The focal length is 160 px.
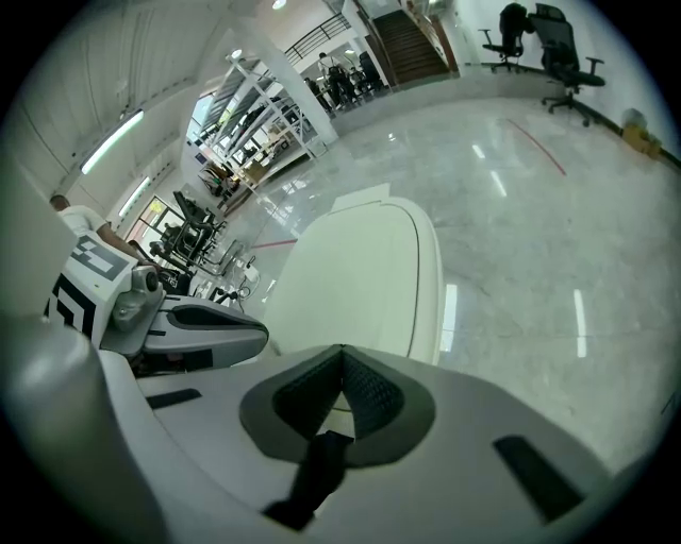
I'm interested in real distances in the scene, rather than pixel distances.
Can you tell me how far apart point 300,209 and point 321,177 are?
46.3 cm

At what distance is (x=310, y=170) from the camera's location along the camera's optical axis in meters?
1.87

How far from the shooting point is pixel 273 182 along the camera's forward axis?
108.35 inches

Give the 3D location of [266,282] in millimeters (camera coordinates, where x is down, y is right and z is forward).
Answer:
(79, -513, 1031)

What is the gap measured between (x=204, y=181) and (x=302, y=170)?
5.46m

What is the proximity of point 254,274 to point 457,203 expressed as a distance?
4.348 feet

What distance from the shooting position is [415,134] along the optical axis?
107.3 centimetres

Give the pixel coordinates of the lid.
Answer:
(367,272)

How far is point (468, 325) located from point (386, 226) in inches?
17.04

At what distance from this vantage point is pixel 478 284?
41.2cm

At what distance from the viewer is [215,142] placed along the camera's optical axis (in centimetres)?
214.7

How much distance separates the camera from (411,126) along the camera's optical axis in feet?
3.93

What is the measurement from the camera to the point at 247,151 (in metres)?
2.67

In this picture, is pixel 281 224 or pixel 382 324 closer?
pixel 382 324

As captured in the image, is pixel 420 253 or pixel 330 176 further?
pixel 330 176

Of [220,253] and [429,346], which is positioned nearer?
[429,346]

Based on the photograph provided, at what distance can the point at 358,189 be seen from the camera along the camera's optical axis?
3.335ft

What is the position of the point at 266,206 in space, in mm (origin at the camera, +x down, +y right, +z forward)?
(-890, -1054, 2036)
